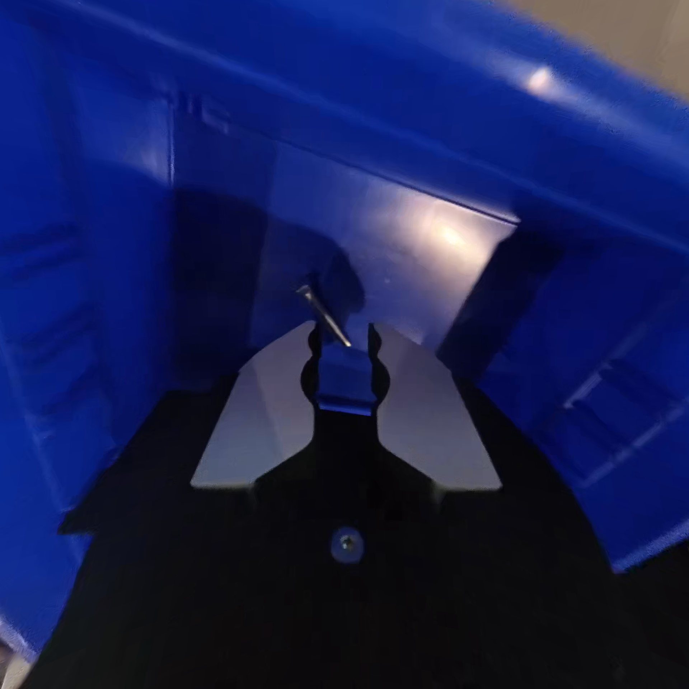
> how far between the surface at x=525, y=183 and the surface at x=184, y=452
approx 9.9 cm
> How distant is the surface at x=35, y=91 from the surface at x=125, y=93?
Estimated: 2.9 cm.
> Need depth of the surface at x=35, y=91 from the camera.
It's about 6.0 cm away.
> When you look at this picture and think about how far things are from the camera, which would you say is nearer, the surface at x=126, y=304 or the surface at x=125, y=93?
The surface at x=125, y=93 is closer to the camera.
> Give the depth of the surface at x=193, y=240 relative to the camera.
It's roughly 12.9 cm from the lens.
> Depth estimate for the surface at x=184, y=452, please.
Estimated at 6.9 cm.
